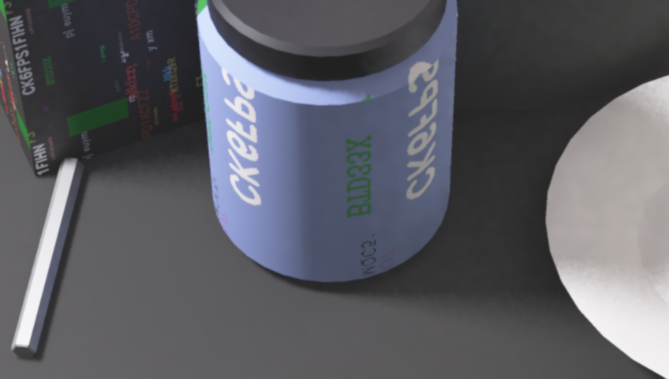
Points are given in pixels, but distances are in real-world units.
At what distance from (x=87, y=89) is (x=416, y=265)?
5.02 inches

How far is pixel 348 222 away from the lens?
0.702 m

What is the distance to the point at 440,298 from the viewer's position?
72.8cm

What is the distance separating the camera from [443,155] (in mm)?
713

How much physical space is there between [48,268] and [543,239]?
169mm

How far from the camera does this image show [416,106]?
26.53 inches

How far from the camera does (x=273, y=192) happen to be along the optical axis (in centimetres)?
69.6

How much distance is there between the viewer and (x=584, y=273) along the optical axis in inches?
28.20

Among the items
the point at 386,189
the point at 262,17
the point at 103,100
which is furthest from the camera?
the point at 103,100

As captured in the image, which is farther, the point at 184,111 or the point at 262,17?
the point at 184,111

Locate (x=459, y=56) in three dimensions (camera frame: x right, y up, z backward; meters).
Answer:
(0.044, 0.047, -0.762)

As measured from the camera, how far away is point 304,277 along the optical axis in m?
0.725

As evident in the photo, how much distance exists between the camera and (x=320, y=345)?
0.716 meters

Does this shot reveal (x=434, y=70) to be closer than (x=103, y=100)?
Yes

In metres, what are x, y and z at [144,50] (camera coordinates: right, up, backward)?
(-0.065, 0.048, -0.740)

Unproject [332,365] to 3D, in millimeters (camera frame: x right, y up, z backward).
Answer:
(-1, -58, -711)

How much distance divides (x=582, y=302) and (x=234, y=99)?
0.133 meters

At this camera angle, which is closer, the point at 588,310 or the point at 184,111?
the point at 588,310

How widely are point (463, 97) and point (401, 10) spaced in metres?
0.129

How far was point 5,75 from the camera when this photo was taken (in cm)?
74.8

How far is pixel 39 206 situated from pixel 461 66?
6.14 inches

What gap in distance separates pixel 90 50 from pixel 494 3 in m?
0.138

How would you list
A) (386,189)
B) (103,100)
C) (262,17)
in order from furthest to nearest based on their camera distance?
(103,100) → (386,189) → (262,17)
